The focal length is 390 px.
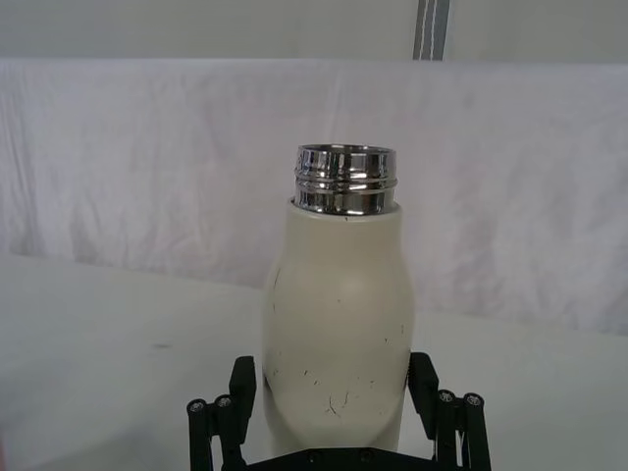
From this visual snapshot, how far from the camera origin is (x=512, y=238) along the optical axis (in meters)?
0.521

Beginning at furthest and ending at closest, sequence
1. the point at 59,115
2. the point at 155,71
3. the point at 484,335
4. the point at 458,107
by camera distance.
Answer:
the point at 59,115 → the point at 155,71 → the point at 458,107 → the point at 484,335

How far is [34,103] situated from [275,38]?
0.431m

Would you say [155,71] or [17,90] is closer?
[155,71]

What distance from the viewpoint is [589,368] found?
1.304ft

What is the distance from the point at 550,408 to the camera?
0.339 m

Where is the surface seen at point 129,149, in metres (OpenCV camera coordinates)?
(-0.296, -0.145, 0.605)

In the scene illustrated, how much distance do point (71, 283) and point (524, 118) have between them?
0.650 metres

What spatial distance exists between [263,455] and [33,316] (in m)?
0.355

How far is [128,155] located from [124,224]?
0.385ft

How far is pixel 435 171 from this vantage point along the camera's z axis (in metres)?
0.516

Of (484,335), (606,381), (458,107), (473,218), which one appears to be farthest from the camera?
(473,218)

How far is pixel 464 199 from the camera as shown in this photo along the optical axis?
0.519 m

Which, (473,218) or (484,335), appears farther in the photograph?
(473,218)

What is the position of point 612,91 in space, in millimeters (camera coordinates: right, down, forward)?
(351, -178, 453)

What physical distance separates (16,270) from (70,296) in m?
0.155

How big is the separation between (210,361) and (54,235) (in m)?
0.489

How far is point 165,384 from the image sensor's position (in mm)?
353

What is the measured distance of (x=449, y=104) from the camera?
1.607ft

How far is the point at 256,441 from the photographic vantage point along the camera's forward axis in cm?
29.5

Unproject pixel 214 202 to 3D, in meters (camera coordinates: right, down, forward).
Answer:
(-0.158, -0.061, 0.599)

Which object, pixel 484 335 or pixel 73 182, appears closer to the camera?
pixel 484 335

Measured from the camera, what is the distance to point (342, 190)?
14.0 cm
